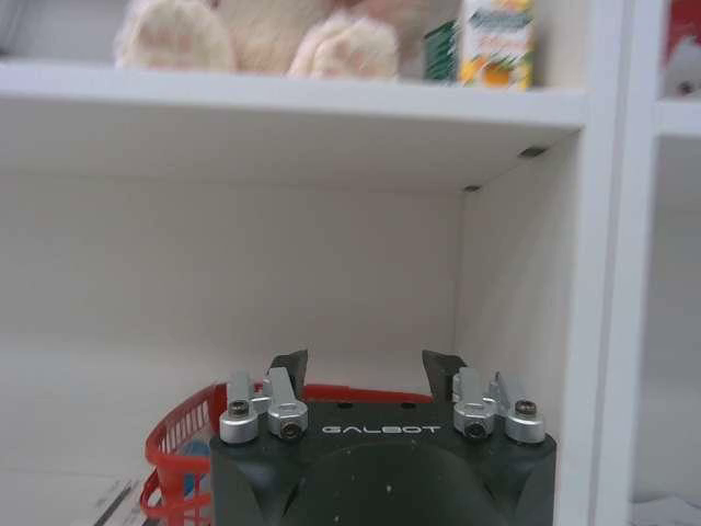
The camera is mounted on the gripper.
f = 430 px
Question: Tell me the distance between the spot at pixel (475,38) and the spot at pixel (142,419). Answer in cm. Leave out the unit.
Answer: 46.0

Question: Estimate depth: the spot at pixel (79,468). Answer in cm. Leave out the unit.
Answer: 45.0

Question: Report the depth value at the spot at pixel (475,38). Answer in cm. Leave out the unit.
Answer: 24.7

